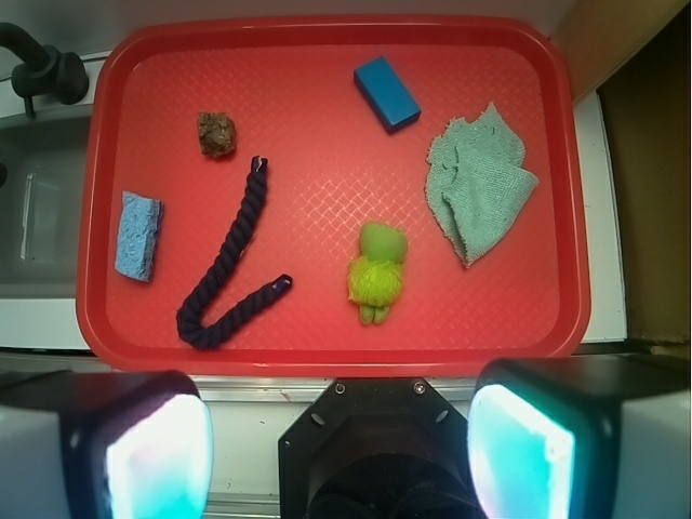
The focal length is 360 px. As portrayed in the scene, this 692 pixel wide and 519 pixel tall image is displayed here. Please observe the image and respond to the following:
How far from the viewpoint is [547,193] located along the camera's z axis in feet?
0.985

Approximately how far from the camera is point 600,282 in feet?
0.969

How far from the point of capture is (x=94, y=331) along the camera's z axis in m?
0.289

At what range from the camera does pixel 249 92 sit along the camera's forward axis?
31.5 centimetres

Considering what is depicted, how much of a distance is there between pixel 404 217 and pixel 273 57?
7.46 inches

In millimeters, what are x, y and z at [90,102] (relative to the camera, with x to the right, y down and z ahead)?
(-231, -158, 327)

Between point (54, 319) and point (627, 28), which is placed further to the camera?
point (54, 319)

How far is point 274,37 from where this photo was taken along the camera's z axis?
1.034ft

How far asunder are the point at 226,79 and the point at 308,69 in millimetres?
75

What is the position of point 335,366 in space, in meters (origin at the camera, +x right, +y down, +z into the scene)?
(0.005, 0.079, 0.279)

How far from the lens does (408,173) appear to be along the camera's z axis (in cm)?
30.4

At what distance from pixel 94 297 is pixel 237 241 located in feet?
0.439

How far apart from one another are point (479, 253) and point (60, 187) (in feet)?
1.258

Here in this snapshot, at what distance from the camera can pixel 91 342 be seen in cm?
28.8

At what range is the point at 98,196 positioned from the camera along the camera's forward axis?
302mm

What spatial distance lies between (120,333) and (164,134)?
17.9cm

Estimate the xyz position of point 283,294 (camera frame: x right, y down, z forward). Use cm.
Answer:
(-3.7, 2.5, 29.6)

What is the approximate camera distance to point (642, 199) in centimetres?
27.0

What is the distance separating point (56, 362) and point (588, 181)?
50.4 cm

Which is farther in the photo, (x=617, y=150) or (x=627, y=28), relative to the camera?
(x=617, y=150)
